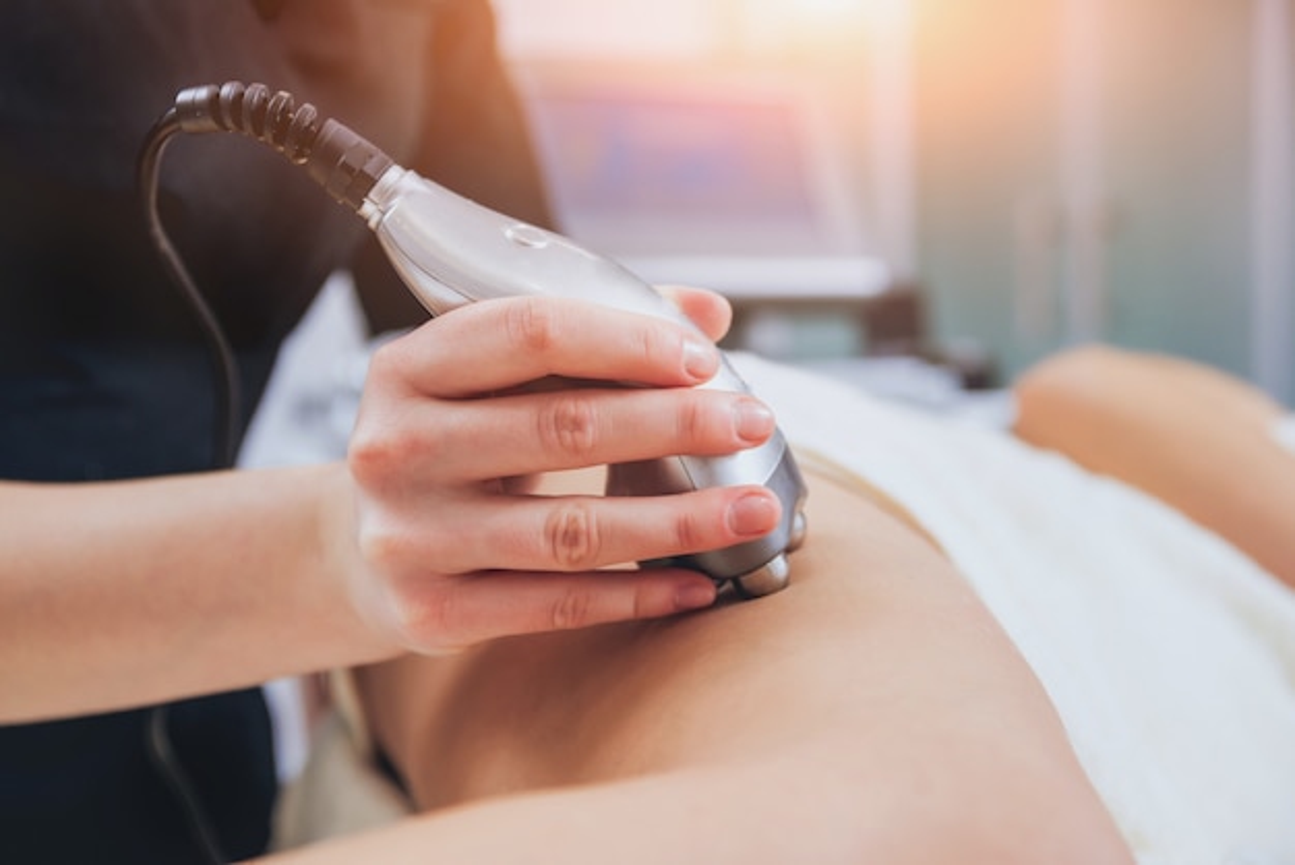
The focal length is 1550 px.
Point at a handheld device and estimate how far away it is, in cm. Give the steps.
Position in the image: (483, 270)
Opposite edges: (185, 90), (799, 518)
Size in the image = sqrt((799 - 185)**2 + (518 - 90)**2) = 748 px
Real size ~ 17.2 cm
Distance = focal length * real size / size in the image = 1550 * 17.2 / 748 = 35.6 cm
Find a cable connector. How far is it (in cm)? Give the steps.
Position in the image: (288, 135)
Opposite edges: (185, 90), (381, 174)
Size in the image = sqrt((381 - 185)**2 + (174 - 90)**2) = 213 px
Real size ~ 5.1 cm
Distance = focal length * real size / size in the image = 1550 * 5.1 / 213 = 37.1 cm
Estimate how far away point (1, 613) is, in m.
0.40
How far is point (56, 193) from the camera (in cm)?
47.6
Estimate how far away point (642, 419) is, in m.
0.33
